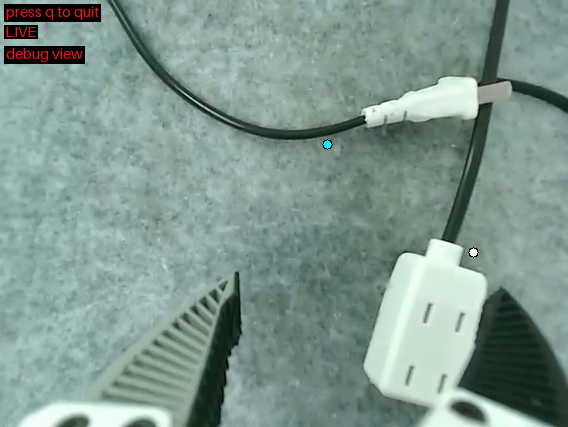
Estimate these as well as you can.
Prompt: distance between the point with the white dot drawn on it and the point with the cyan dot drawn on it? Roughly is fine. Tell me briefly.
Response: Around 7 cm.

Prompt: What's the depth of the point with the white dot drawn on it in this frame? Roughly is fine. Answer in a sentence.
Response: It's 16 cm away.

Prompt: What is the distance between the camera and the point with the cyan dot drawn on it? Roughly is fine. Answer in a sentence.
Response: It's roughly 16 cm from the lens.

